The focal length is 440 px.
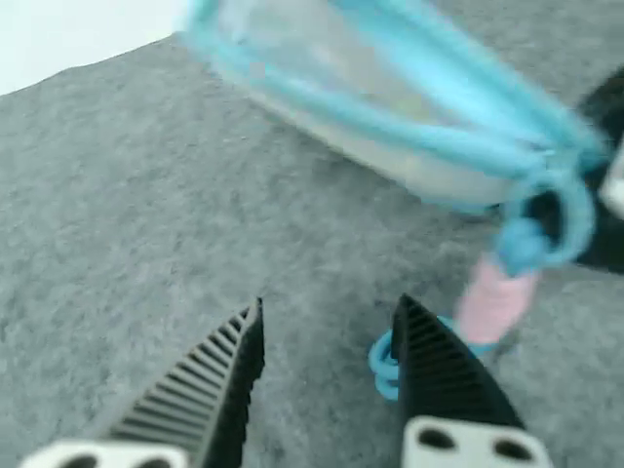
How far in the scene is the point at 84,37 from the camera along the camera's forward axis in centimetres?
40.9

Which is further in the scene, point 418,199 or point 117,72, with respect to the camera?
point 117,72

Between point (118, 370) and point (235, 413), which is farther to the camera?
point (118, 370)

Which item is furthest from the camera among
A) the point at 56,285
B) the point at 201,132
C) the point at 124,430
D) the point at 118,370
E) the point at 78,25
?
the point at 78,25

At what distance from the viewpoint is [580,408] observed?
0.621 feet

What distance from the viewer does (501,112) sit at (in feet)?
0.368

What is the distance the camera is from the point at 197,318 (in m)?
0.246

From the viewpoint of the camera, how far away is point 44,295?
274 mm

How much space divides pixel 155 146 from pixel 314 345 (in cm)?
20.4

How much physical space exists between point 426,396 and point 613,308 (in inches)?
6.70

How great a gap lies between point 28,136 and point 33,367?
0.214m

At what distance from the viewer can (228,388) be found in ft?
0.297

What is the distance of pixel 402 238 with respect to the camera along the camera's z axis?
0.250m

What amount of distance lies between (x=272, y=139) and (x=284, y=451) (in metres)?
0.203

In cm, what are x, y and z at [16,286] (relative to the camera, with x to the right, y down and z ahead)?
(-18.8, 3.3, 28.2)

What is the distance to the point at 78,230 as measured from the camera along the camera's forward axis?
29.9 cm

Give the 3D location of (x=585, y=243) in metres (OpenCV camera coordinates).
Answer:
(0.067, 0.002, 0.107)

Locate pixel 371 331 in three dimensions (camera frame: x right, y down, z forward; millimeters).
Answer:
(32, 49, 224)

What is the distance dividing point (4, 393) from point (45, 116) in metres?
0.244

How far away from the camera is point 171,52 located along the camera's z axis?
0.411 meters

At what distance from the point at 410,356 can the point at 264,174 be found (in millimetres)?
215

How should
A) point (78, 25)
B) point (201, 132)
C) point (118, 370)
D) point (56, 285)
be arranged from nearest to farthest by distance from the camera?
point (118, 370) → point (56, 285) → point (201, 132) → point (78, 25)
